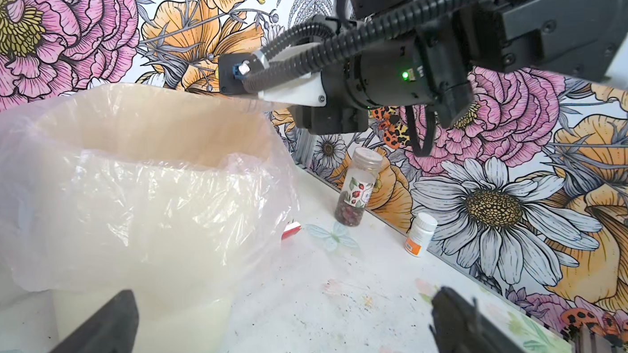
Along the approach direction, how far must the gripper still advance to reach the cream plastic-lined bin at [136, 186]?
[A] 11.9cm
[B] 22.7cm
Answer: [A]
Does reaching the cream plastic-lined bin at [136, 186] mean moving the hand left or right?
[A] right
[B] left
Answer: [B]
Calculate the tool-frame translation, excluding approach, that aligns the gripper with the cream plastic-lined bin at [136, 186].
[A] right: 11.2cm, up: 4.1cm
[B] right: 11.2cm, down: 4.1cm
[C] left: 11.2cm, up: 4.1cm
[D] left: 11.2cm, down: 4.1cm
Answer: [D]
